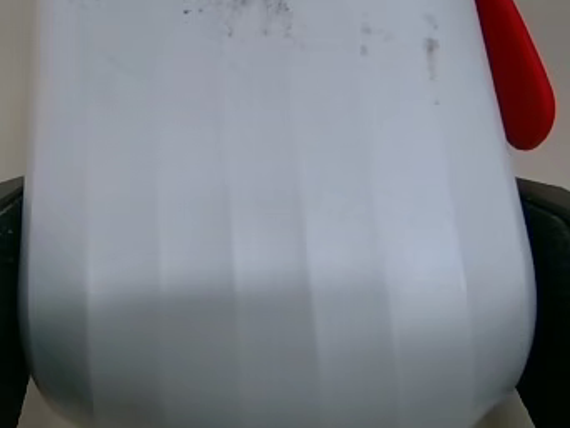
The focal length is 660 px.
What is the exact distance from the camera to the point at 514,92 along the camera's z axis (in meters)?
0.10

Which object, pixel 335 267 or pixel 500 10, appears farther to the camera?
pixel 500 10

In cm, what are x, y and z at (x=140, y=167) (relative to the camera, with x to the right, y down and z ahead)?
(-1.6, -0.5, 7.0)

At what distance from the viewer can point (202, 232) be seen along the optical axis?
0.222 ft

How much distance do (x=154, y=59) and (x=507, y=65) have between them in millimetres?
51

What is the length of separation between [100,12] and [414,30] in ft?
0.12

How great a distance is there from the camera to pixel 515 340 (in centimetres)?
7.1

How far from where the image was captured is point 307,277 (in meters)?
0.07

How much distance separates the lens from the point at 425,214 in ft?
0.23

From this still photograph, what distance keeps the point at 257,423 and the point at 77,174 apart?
3.2 cm

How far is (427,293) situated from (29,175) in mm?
45

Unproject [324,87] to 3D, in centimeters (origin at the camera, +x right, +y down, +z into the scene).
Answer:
(0.4, -1.4, 7.4)

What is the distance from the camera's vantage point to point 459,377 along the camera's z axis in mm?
69

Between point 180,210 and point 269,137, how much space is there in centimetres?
1.2

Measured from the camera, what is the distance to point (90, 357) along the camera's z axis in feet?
0.22

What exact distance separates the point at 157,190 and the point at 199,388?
2.1cm

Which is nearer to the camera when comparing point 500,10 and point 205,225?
point 205,225

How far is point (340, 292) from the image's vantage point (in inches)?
2.64

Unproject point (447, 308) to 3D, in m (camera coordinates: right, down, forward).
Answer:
(0.016, 0.009, 0.068)

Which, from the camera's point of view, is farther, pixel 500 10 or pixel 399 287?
pixel 500 10

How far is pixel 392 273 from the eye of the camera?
0.07 meters
